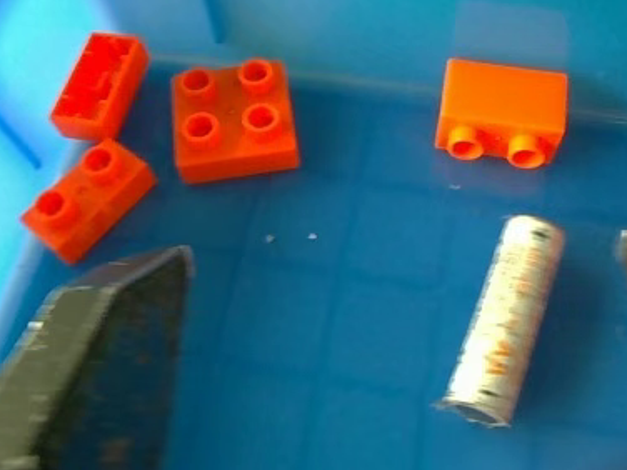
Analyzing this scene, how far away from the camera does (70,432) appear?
0.204 feet

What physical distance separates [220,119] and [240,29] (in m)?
0.024

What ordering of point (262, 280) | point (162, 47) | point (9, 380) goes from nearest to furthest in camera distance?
1. point (9, 380)
2. point (262, 280)
3. point (162, 47)

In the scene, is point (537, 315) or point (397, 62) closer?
point (537, 315)

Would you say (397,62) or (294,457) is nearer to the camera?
(294,457)

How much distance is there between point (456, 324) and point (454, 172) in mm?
43

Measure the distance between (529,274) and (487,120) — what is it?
0.132 feet

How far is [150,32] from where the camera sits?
182mm

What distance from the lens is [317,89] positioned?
188 millimetres

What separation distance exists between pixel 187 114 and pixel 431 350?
8.9cm

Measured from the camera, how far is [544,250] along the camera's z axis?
15.3 centimetres

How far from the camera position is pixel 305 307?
0.160 metres

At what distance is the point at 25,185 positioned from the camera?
0.531 feet

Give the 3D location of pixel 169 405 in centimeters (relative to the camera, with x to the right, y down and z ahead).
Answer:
(-1.8, 2.2, 8.5)

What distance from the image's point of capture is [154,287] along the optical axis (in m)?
0.084

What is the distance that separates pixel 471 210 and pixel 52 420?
128 mm

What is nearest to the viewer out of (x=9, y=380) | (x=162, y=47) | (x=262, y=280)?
(x=9, y=380)

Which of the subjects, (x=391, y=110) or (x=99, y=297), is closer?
(x=99, y=297)

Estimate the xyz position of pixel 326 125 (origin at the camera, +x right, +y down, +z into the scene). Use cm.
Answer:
(0.4, -3.0, 18.3)

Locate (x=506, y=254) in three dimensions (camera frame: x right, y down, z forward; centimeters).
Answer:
(4.6, 0.5, 15.4)

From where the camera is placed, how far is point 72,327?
6.9 cm

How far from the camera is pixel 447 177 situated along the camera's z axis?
0.173m
